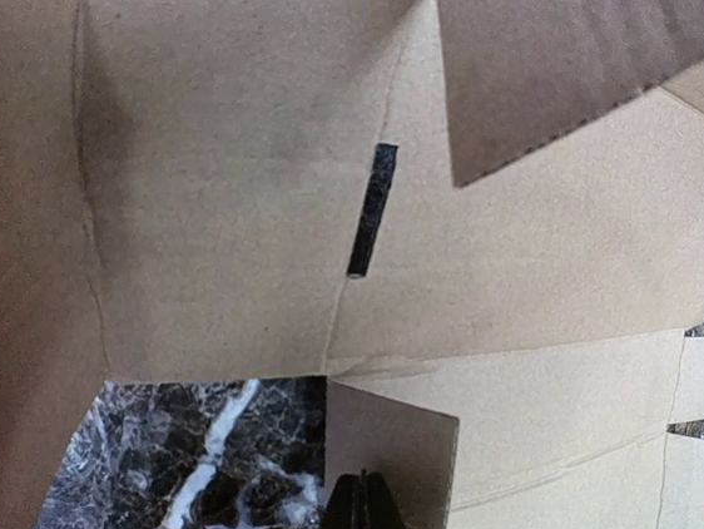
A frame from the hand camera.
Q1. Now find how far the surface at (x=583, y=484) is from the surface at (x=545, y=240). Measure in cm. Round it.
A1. I get 11 centimetres.

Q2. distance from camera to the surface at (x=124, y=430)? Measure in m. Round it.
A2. Around 0.10 metres.

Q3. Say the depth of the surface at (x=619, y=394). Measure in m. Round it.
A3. It's roughly 0.15 metres from the lens.

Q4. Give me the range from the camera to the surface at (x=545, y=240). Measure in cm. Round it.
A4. Roughly 11 centimetres.

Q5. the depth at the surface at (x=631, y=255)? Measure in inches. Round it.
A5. 5 inches from the camera.

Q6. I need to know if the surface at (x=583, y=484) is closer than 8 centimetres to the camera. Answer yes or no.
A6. No.

